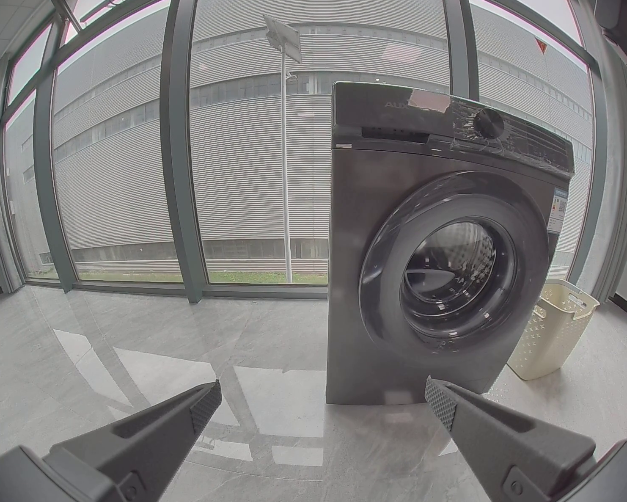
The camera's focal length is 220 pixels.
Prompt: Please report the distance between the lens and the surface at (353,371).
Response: The depth is 53.0 centimetres.

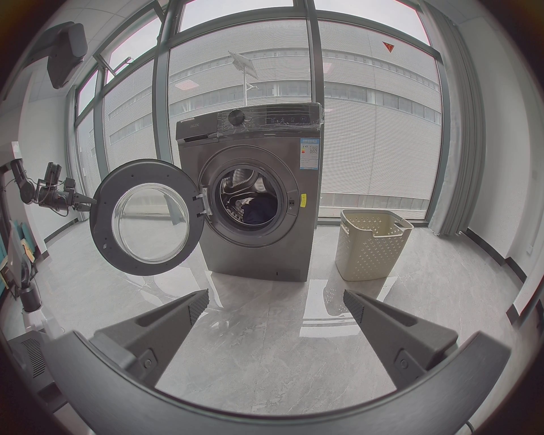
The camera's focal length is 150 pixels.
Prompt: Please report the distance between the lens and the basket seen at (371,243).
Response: The depth is 62.1 centimetres.

